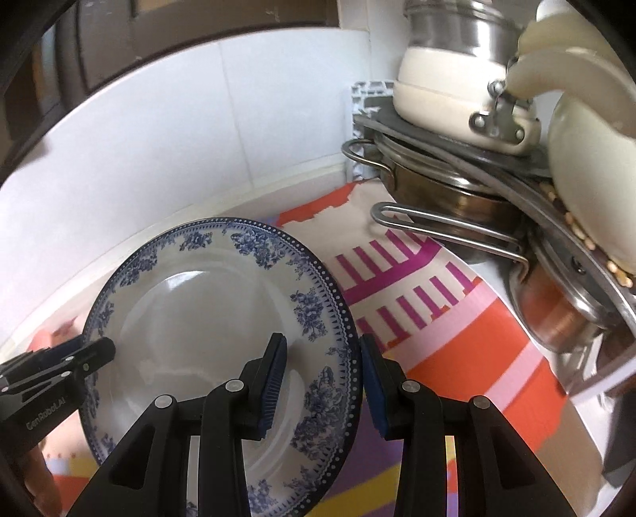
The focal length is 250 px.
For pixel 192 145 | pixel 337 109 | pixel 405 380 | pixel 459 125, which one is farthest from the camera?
pixel 337 109

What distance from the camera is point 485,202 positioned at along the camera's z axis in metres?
0.18

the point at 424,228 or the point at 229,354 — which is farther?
the point at 424,228

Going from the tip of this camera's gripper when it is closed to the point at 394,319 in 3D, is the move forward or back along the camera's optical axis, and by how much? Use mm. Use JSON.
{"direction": "forward", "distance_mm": 87}

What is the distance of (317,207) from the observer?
31.9 centimetres

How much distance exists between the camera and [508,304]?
0.21m

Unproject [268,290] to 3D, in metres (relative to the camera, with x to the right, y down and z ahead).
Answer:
(-0.032, 0.010, 0.142)

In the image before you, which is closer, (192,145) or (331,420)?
(331,420)

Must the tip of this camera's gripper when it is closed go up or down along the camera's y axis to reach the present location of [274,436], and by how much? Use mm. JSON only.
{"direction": "down", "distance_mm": 43}

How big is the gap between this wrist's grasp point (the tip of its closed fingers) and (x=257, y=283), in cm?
5.4

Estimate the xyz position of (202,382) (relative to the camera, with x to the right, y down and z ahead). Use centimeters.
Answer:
(-7.1, 6.5, 12.3)

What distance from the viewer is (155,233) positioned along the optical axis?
9.91 inches

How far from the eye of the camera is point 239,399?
0.07 metres

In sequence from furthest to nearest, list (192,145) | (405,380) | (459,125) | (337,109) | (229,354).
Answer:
1. (337,109)
2. (192,145)
3. (459,125)
4. (229,354)
5. (405,380)

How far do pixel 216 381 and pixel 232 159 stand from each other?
0.24 metres

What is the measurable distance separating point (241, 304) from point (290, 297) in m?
0.04

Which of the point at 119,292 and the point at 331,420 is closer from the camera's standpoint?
the point at 331,420

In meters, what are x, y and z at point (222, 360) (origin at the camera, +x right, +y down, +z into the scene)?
(-0.059, 0.051, 0.130)

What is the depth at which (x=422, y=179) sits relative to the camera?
203 millimetres

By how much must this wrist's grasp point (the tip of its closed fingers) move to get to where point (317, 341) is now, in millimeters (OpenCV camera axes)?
(-3, -3, -11)

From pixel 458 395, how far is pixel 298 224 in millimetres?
258

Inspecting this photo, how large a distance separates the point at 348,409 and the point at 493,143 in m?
0.22

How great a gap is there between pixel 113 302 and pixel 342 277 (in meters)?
0.22

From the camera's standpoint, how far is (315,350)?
116 mm

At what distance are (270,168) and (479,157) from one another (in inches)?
9.38

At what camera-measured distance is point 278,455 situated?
0.09 m

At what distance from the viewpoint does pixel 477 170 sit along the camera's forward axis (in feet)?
0.50
